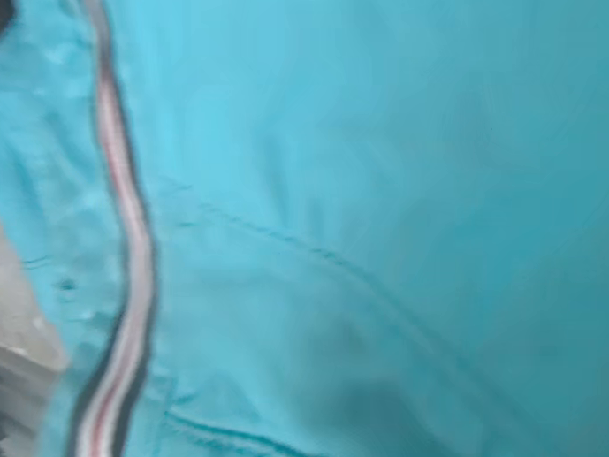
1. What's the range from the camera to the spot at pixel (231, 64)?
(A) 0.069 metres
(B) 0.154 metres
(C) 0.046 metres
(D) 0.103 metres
(D) 0.103 metres
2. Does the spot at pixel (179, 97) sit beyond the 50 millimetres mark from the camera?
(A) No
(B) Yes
(B) Yes
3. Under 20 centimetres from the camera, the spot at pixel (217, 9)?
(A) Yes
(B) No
(A) Yes
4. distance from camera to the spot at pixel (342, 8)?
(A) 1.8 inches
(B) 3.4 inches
(B) 3.4 inches
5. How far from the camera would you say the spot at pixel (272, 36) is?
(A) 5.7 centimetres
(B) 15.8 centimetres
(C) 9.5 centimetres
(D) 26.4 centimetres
(C) 9.5 centimetres
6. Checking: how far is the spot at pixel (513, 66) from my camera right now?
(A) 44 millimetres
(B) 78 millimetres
(B) 78 millimetres
